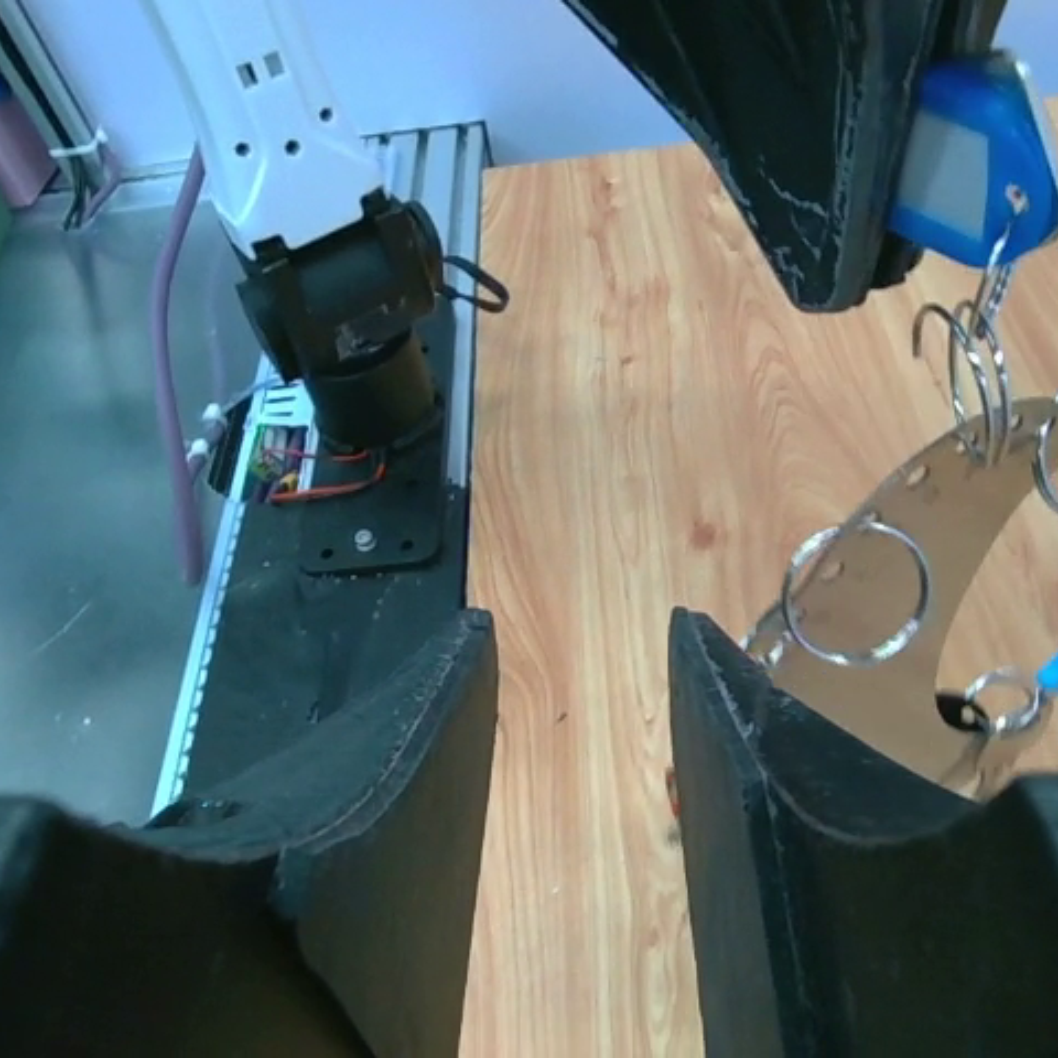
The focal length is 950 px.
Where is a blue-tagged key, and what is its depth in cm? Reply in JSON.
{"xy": [984, 192], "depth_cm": 10.8}
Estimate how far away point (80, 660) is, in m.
0.451
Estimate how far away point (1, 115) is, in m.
0.662
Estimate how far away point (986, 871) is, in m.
0.040
